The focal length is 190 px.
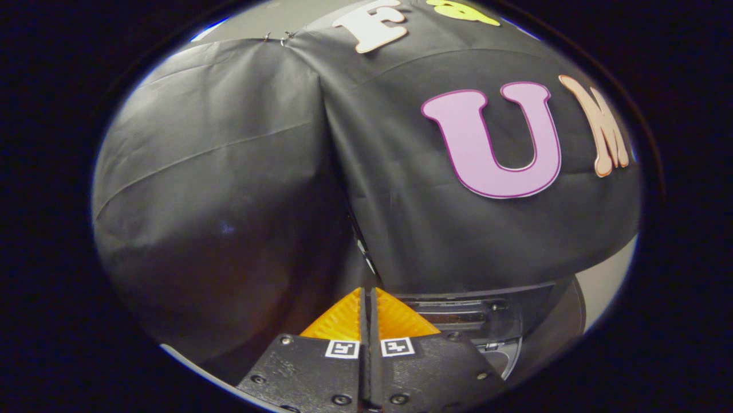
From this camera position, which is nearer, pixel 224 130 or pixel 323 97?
pixel 224 130

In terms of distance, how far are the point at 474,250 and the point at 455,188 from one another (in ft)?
0.62

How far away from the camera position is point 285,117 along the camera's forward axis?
0.31 m

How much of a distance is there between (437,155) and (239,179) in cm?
38.6

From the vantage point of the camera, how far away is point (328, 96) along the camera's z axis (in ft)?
1.25

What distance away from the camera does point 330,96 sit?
380 millimetres

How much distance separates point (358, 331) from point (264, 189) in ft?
0.94

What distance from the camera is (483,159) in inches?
12.75

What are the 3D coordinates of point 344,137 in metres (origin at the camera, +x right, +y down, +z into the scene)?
(-0.061, -0.208, 0.408)

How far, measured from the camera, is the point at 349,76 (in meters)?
0.35

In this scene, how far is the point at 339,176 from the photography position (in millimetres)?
438

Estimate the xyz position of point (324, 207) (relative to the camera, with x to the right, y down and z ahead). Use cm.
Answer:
(-9.9, -1.5, 40.0)

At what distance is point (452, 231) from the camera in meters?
0.43

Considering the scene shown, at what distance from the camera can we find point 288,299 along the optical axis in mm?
306

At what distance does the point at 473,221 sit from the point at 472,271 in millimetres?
170

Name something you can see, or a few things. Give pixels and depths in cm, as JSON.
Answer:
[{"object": "cloth", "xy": [331, 155], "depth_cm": 40.6}]

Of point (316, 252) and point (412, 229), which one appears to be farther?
point (412, 229)

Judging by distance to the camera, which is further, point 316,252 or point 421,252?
point 421,252
